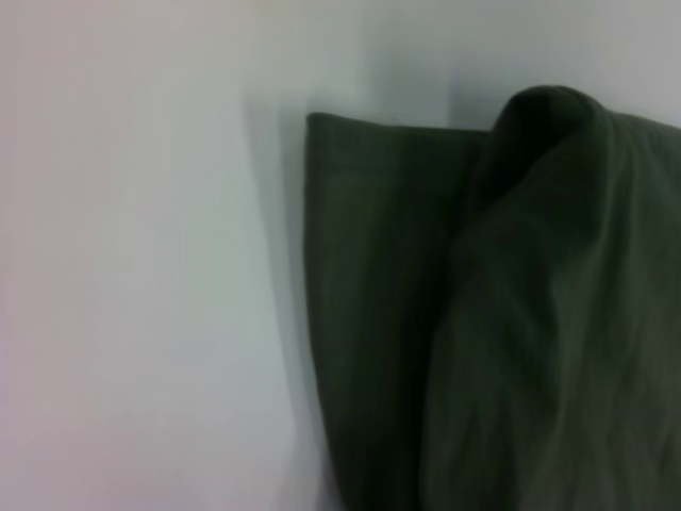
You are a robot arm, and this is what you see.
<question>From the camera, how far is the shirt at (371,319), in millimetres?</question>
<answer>185 millimetres</answer>
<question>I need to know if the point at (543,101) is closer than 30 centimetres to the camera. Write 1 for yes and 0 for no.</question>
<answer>1</answer>
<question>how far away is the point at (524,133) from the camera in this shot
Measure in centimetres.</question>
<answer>19.7 centimetres</answer>
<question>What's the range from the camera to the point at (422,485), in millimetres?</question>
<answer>176 millimetres</answer>
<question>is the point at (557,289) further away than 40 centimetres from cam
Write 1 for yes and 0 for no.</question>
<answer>0</answer>
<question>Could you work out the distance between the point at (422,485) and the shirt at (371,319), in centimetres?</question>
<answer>4.7 centimetres</answer>
